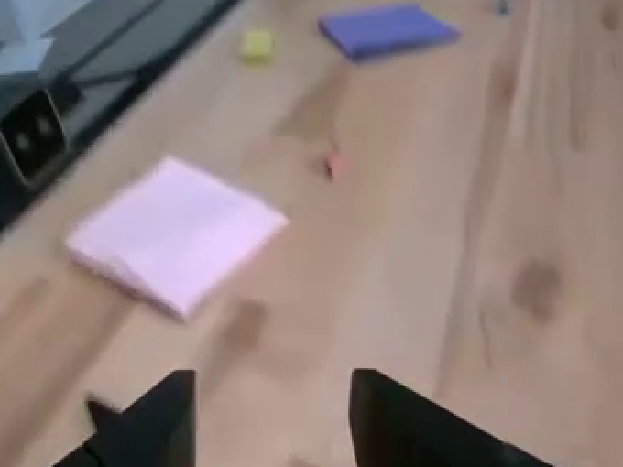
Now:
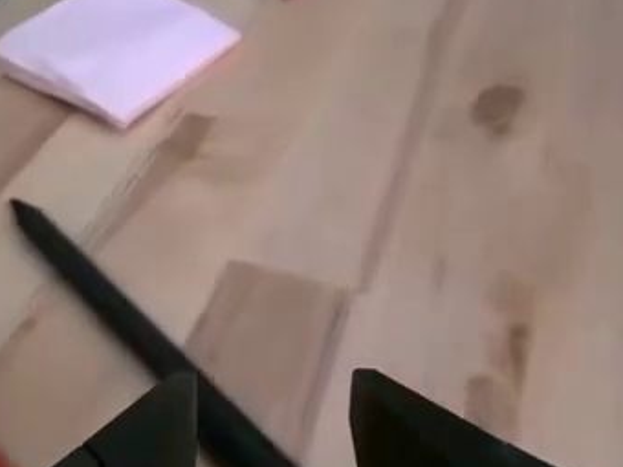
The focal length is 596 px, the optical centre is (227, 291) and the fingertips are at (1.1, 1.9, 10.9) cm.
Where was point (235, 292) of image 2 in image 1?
out of view
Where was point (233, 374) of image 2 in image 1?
out of view
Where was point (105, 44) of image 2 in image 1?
[166, 236]
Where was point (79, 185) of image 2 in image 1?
[148, 377]
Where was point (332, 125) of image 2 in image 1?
[379, 311]
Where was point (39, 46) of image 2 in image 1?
[106, 241]
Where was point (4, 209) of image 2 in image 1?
[81, 403]
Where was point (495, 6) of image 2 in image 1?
[524, 182]
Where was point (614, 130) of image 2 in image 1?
out of view
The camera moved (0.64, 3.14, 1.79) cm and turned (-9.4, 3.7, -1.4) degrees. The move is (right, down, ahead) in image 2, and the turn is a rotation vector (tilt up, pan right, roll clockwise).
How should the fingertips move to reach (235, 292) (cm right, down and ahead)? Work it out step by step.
In image 1: out of view, so can't triangulate
Estimated depth ≈ 17.2 cm
Right of the camera = (x - centre x) * depth / focal length = (235 - 227) * 17.2 / 596 = 0.2 cm
Down from the camera = (y - centre y) * depth / focal length = (292 - 291) * 17.2 / 596 = 0.0 cm
Offset = (right, down, depth) - fingertips = (0.2, 0.0, 17.2) - (1.1, 1.9, 10.9) = (-0.9, -1.9, 6.3) cm
If I closed now, would that point be between the fingertips? no
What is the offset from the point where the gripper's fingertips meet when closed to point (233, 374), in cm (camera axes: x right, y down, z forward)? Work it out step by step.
In image 1: out of view, so can't triangulate
Estimated depth ≈ 15.6 cm
Right of the camera = (x - centre x) * depth / focal length = (233 - 227) * 15.6 / 596 = 0.2 cm
Down from the camera = (y - centre y) * depth / focal length = (374 - 291) * 15.6 / 596 = 2.2 cm
Offset = (right, down, depth) - fingertips = (0.2, 2.2, 15.6) - (1.1, 1.9, 10.9) = (-0.9, 0.3, 4.7) cm
If I closed now, would that point be between the fingertips? no
